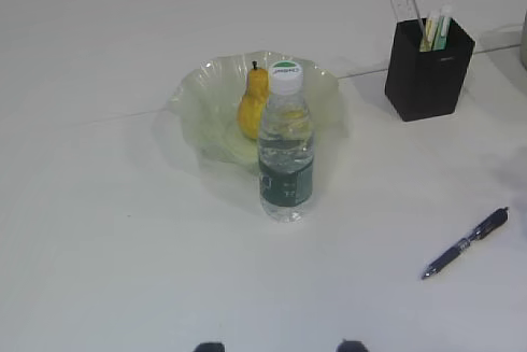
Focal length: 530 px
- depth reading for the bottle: 0.51 m
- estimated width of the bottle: 0.06 m
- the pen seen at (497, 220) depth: 0.58 m
